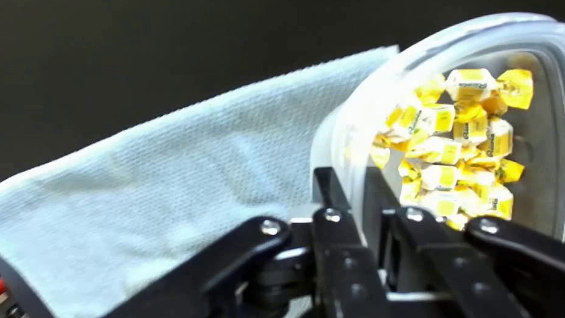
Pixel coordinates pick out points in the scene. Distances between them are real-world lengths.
Q: Can you estimate how far the spot at pixel (424,8) is from the spot at pixel (24,153)?
A: about 352 mm
Q: Any idea how far the spot at pixel (283,37) is from the towel @ (152,183)?
A: about 170 mm
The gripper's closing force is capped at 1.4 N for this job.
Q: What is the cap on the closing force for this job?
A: 1.4 N
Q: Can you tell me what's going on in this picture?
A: A black gripper is at the rim of a clear plastic container holding yellow and white wrapped candies, with a pale blue cloth beside it on a dark surface.
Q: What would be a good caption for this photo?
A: A robot gripper reaches for a tub of yellow-wrapped sweets next to a pale blue cloth.
Q: Tell me the distance from the viewpoint to the spot at pixel (370,27).
A: about 305 mm
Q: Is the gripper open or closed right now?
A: Its fingers look nearly closed, with the container's rim between them.
Q: Compute the norm of the vector from the spot at pixel (428,315) to the spot at pixel (370,27).
A: about 246 mm
